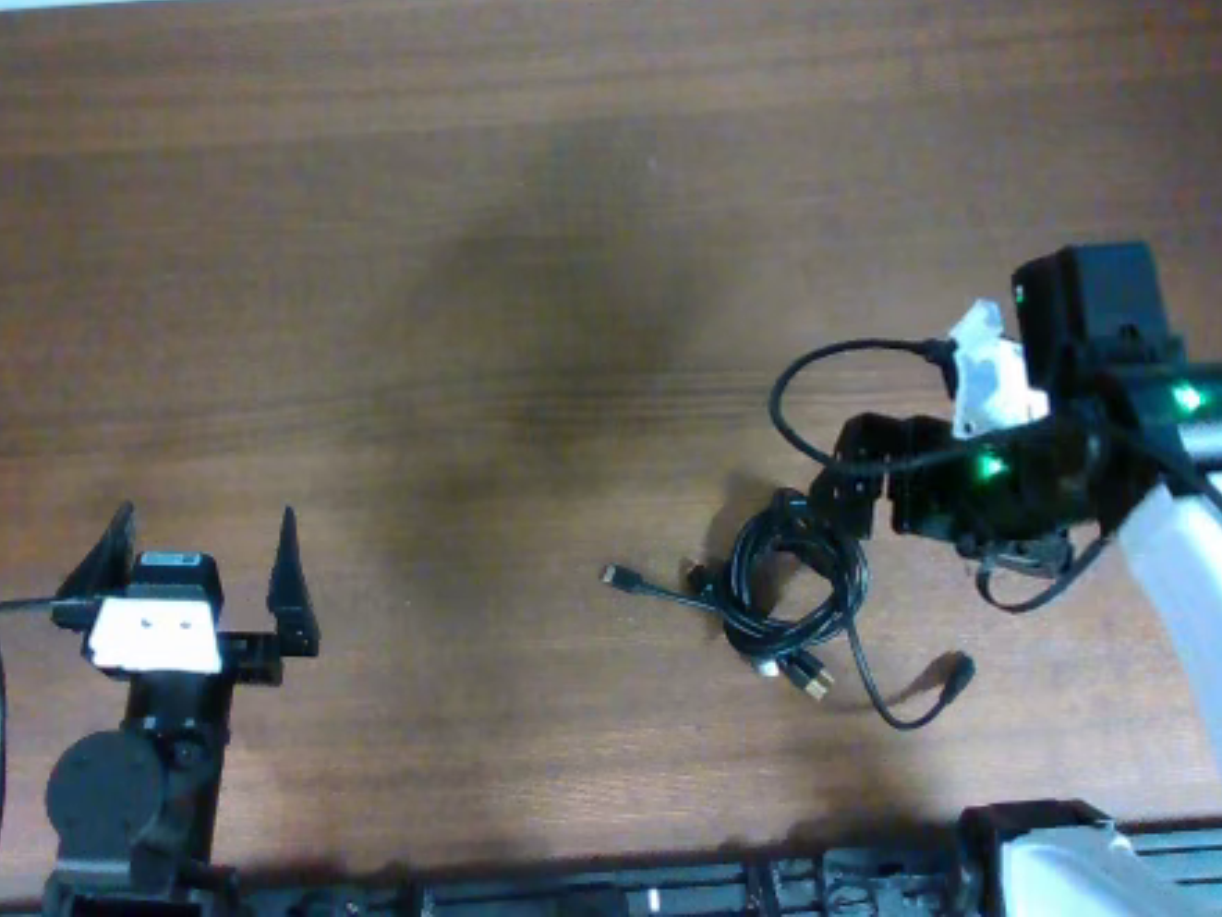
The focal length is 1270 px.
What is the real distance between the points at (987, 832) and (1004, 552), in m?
0.160
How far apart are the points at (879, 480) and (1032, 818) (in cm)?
21.0
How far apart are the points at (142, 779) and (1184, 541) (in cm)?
46.6
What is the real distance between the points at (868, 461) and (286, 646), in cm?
35.0
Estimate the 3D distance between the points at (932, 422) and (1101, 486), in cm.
14.6
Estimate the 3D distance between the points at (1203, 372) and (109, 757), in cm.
51.7
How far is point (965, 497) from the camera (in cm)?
65.4
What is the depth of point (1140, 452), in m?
0.498
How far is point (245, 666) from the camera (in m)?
0.711
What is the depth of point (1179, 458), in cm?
49.2
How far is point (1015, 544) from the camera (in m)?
0.675
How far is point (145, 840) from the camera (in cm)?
60.6
